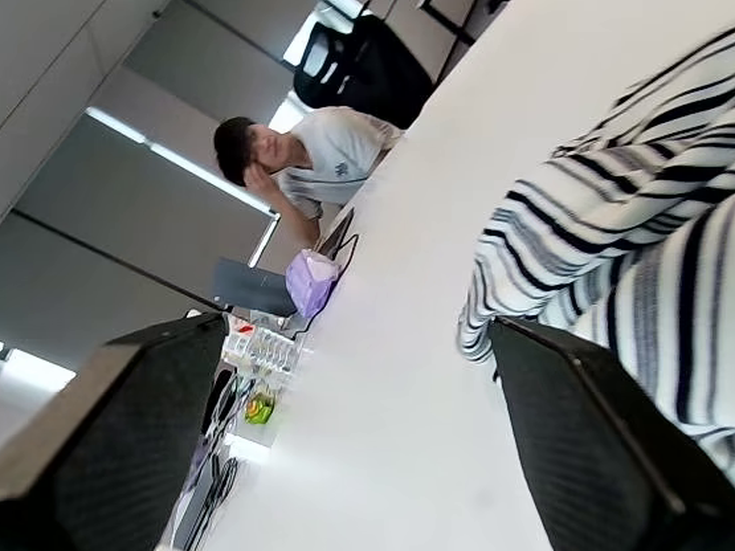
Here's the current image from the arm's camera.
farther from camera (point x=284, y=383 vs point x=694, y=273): point x=284, y=383
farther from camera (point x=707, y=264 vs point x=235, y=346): point x=235, y=346
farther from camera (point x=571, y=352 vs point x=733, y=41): point x=733, y=41
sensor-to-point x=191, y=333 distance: 8.1cm
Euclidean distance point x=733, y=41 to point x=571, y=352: 21.6cm
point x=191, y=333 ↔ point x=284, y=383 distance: 74.7cm
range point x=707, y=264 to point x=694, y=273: 0.4cm
